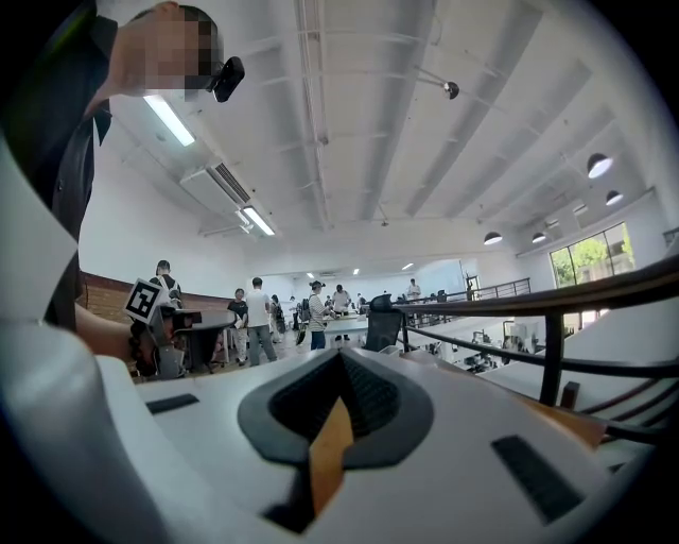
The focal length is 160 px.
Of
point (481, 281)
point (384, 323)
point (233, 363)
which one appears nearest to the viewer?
point (384, 323)

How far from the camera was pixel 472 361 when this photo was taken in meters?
3.624

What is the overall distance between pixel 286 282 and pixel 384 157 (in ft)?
14.395

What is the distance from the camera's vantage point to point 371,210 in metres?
4.142

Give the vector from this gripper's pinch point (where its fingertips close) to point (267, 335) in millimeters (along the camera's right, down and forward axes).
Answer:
(-1401, 1282, 2759)

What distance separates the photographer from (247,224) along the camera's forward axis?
113.93 inches

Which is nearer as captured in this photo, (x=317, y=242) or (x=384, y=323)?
(x=384, y=323)

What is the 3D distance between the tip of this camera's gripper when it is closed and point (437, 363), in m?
0.846

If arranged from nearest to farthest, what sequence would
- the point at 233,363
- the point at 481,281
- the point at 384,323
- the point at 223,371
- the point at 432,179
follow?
the point at 384,323 < the point at 223,371 < the point at 233,363 < the point at 432,179 < the point at 481,281

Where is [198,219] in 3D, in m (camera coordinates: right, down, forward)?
(-3.137, -1.083, 2.809)

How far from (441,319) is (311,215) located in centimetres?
500.1

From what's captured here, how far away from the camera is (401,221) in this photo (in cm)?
469.2

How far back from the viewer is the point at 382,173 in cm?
292.6

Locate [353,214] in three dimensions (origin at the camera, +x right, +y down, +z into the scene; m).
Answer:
(0.422, -1.532, 4.398)

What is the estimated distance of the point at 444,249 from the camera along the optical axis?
14.693 feet

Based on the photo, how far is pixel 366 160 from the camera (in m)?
2.671

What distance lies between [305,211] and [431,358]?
392.1 cm

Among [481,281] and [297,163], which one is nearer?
[297,163]

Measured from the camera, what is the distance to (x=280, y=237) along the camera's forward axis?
4608 millimetres

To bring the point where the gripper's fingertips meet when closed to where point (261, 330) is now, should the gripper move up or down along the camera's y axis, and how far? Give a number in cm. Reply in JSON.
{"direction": "down", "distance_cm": 118.0}

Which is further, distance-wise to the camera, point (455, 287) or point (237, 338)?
point (455, 287)

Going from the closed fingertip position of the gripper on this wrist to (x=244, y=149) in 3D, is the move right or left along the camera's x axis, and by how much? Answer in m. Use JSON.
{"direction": "left", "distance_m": 1.454}

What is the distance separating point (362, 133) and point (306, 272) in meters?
3.678

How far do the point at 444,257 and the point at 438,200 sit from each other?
1.804 m

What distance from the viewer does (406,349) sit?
1532mm

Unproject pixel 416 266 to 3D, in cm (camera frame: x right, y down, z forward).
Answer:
(266.4, -5.6, 516.6)

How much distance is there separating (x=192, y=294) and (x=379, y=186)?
4561mm
